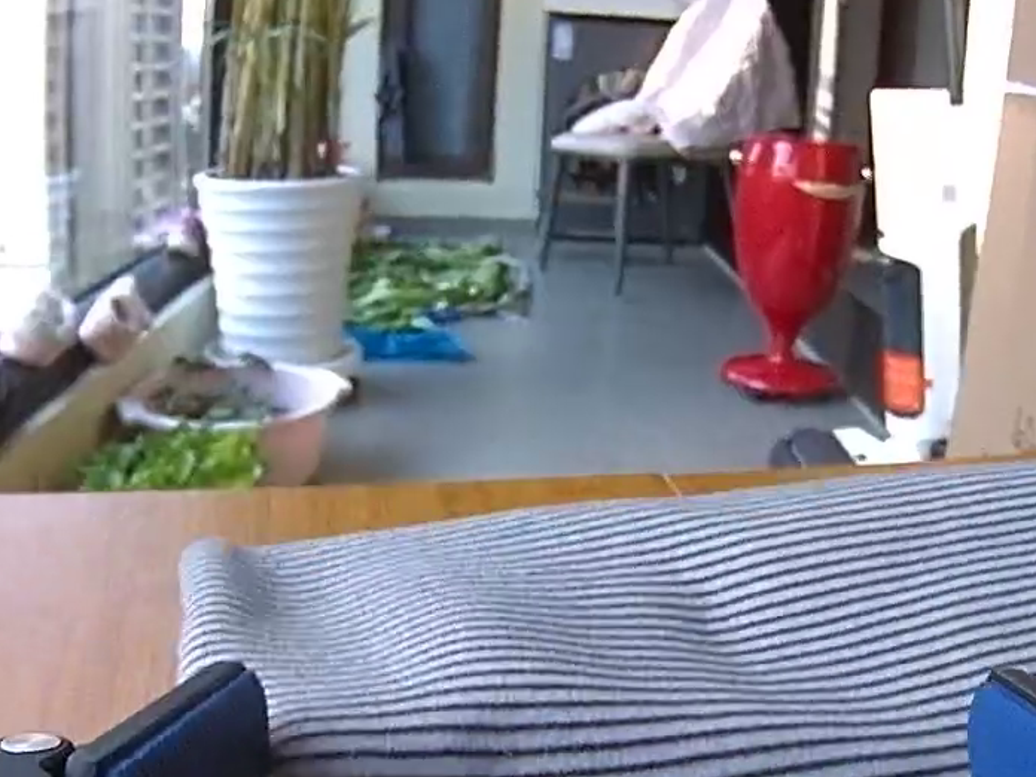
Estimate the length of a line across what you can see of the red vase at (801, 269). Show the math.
True size ≈ 22.7 cm
Endpoints: (733, 261), (843, 274)
Apparent size = √((843 - 733)² + (274 - 261)²) = 111 px
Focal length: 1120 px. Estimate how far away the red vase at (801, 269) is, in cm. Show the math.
Depth = focal length · true size / apparent size = 1120 · 22.7 / 111 = 229.0 cm
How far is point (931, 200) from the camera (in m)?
1.462
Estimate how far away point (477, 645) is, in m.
0.179
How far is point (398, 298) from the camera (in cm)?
278.7
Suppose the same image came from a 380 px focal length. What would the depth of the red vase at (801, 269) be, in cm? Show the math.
Depth = focal length · true size / apparent size = 380 · 22.7 / 111 = 77.7 cm
